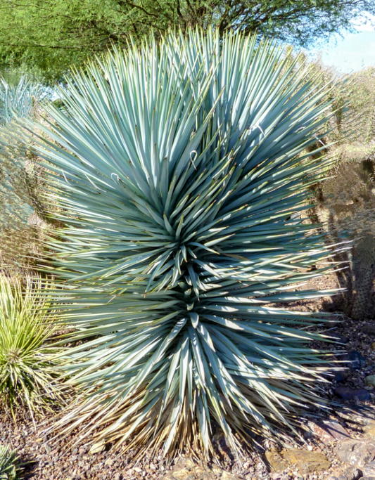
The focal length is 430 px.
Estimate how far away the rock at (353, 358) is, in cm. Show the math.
Edge pixels: (344, 358), (364, 358)
Physical size ≈ 19.1 cm
Size in the image = 364 - 344 = 20 px
Distance from the camera = focal length · physical size / size in the image = 430 · 19.1 / 20 = 410.6 cm
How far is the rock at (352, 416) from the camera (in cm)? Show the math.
Edge pixels: (335, 413), (374, 414)
Physical size ≈ 30.7 cm
Size in the image = √((374 - 335)² + (414 - 413)²) = 39 px
Distance from the camera = focal length · physical size / size in the image = 430 · 30.7 / 39 = 338.5 cm
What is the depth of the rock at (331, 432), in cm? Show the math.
Edge pixels: (308, 422), (349, 437)
Physical size ≈ 32.4 cm
Size in the image = √((349 - 308)² + (437 - 422)²) = 44 px
Distance from the camera = focal length · physical size / size in the image = 430 · 32.4 / 44 = 316.6 cm
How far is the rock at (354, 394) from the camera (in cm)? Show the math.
Edge pixels: (333, 391), (370, 396)
Physical size ≈ 31.0 cm
Size in the image = √((370 - 333)² + (396 - 391)²) = 37 px
Distance from the camera = focal length · physical size / size in the image = 430 · 31.0 / 37 = 360.3 cm
